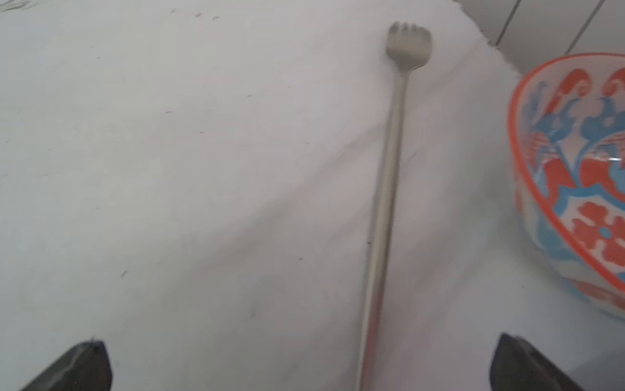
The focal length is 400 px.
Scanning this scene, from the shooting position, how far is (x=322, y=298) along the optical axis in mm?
176

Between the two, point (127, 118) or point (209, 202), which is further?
point (127, 118)

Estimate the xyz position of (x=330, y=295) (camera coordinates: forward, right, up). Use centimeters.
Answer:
(17.7, 0.7, -3.8)

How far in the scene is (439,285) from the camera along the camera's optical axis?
18.1 centimetres

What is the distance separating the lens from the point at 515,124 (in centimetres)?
15.8

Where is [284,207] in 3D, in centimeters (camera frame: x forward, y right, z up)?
(19.7, -1.4, -0.4)

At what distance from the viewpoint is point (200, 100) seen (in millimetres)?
229

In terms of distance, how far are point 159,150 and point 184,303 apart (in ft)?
0.260

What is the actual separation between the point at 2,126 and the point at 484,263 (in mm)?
255

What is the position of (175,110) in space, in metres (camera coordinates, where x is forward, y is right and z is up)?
(0.223, -0.079, 0.046)

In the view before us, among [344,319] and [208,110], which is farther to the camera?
[208,110]

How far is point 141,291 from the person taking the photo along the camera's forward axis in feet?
0.568

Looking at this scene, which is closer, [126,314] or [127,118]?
[126,314]

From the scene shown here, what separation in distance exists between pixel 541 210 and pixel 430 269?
56 mm

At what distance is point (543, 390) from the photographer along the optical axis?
88 millimetres

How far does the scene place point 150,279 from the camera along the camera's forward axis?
17.6 centimetres

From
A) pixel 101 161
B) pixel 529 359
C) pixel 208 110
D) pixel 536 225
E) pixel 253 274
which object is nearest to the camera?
pixel 529 359

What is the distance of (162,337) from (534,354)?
0.427ft

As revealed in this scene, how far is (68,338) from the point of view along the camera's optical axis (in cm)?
16.3

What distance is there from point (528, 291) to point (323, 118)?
0.126m

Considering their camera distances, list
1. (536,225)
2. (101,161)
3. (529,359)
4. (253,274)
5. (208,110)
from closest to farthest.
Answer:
1. (529,359)
2. (536,225)
3. (253,274)
4. (101,161)
5. (208,110)

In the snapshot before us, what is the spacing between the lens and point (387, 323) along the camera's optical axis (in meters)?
0.171

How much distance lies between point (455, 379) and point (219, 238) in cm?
10.9
